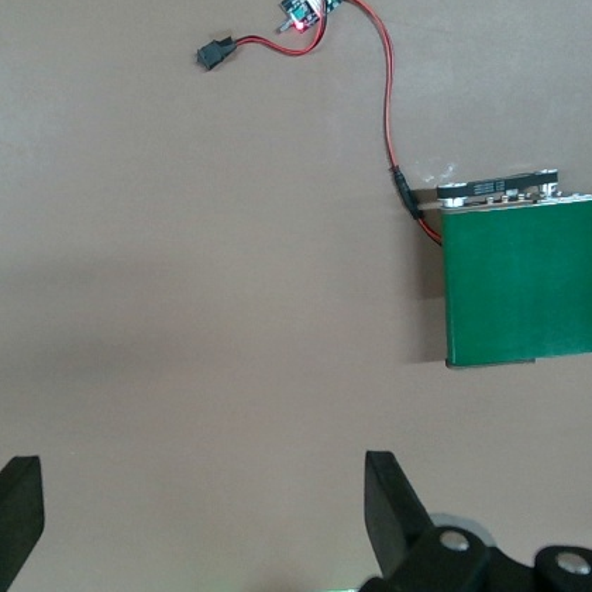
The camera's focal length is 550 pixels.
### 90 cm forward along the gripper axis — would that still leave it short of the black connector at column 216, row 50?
no

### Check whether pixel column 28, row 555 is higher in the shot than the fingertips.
no

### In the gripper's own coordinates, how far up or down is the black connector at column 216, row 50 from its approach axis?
up 23.2 cm

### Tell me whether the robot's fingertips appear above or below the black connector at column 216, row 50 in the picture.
below

